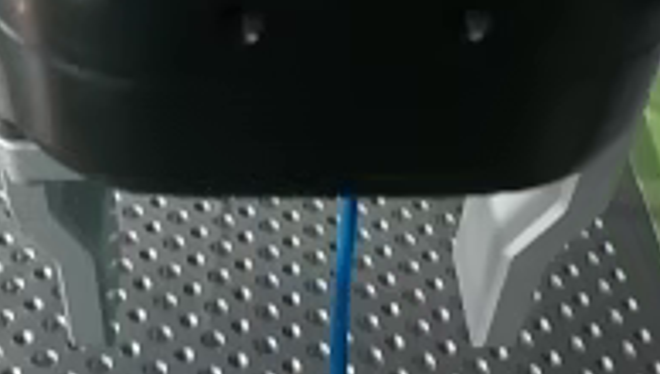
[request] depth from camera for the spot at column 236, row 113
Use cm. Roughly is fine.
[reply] Around 9 cm.
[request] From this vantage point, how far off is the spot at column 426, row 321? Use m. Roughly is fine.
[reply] The camera is 0.41 m from the spot at column 426, row 321.
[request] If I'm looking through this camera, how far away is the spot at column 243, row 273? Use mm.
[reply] I'd estimate 420 mm.
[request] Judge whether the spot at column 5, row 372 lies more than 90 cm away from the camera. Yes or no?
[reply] No
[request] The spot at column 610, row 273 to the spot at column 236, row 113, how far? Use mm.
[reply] Approximately 399 mm.
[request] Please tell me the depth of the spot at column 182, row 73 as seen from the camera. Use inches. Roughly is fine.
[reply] 3 in, roughly.
